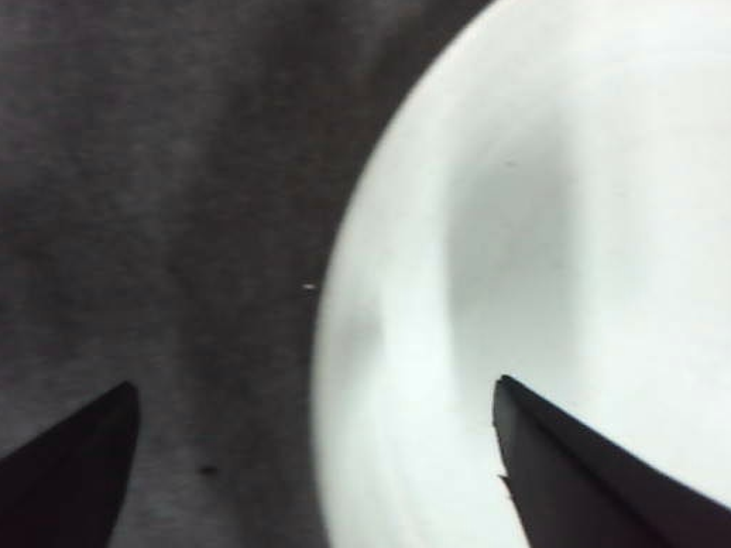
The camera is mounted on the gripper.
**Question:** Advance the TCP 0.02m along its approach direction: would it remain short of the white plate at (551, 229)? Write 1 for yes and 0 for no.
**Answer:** 1

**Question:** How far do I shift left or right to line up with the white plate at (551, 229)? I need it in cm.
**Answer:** The side offset from the fingertips to the white plate at (551, 229) works out to 5.6cm to the right.

